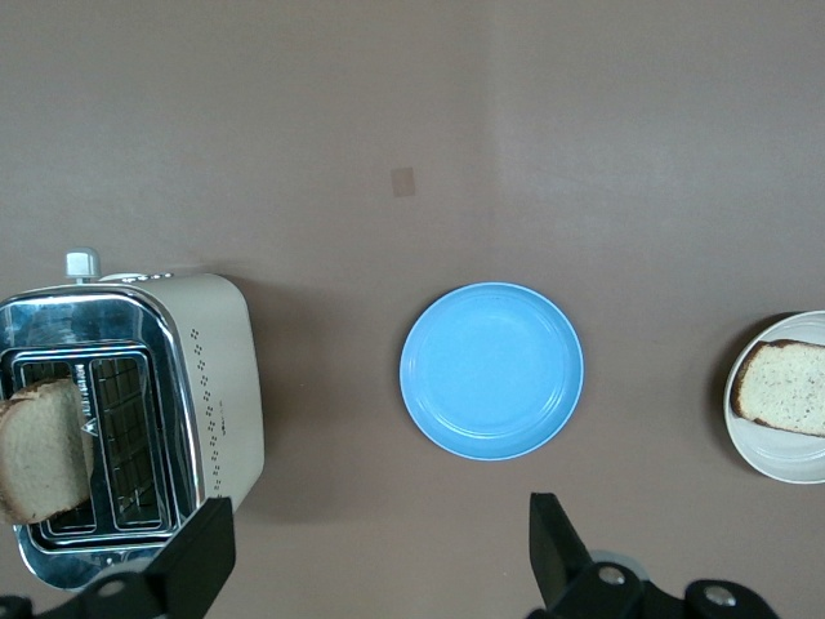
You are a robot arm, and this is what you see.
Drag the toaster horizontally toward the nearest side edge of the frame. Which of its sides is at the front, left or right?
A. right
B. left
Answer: B
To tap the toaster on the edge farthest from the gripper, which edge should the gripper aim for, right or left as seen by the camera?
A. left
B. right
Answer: A
